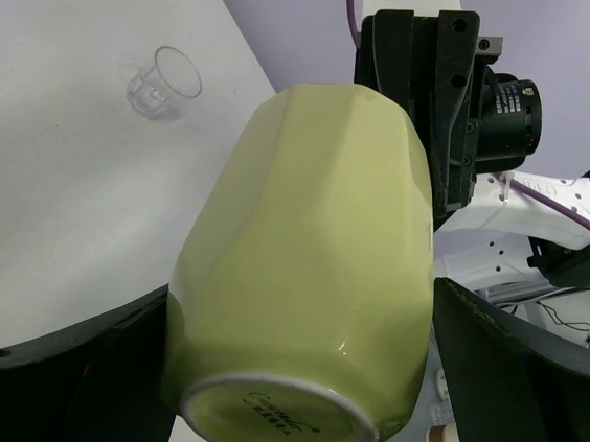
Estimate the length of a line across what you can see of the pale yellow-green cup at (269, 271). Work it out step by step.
True size: about 7.0 cm
Edges: (177, 266), (432, 282)
Apparent size = sqrt((432 - 177)^2 + (282 - 266)^2) = 256 px
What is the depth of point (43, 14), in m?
0.425
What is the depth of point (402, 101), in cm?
19.0
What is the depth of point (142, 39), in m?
0.533
